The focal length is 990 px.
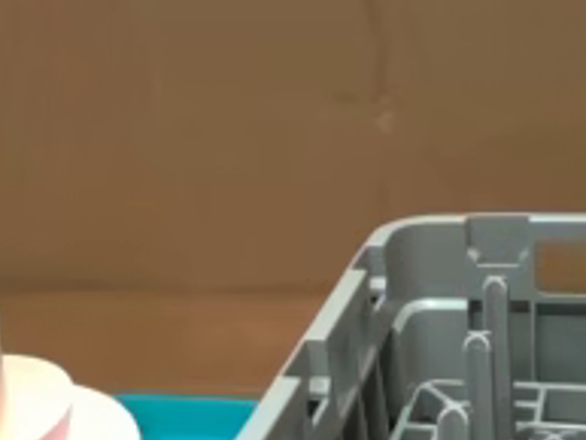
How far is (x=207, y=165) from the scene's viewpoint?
0.65m

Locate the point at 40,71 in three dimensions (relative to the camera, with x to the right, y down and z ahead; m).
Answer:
(-0.162, -0.095, 0.666)

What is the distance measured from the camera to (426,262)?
0.45 metres

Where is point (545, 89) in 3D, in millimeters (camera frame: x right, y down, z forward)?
(145, -74, 570)

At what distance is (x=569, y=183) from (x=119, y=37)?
29.2 centimetres

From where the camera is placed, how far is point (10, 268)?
731 millimetres

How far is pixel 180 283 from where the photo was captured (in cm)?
68.9

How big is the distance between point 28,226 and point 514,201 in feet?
1.12

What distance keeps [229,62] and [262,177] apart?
0.07 metres

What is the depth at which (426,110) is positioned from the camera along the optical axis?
1.953ft

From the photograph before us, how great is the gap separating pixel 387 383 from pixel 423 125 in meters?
0.22

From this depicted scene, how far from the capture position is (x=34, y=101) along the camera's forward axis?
676 mm

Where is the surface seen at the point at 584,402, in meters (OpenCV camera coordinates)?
(0.129, 0.080, 0.423)

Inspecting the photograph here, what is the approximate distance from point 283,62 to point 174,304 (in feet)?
0.57

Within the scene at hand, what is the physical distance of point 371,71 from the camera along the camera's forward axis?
0.60 metres

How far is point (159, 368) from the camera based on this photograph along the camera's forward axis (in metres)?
0.57

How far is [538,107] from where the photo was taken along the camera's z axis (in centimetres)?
57.4
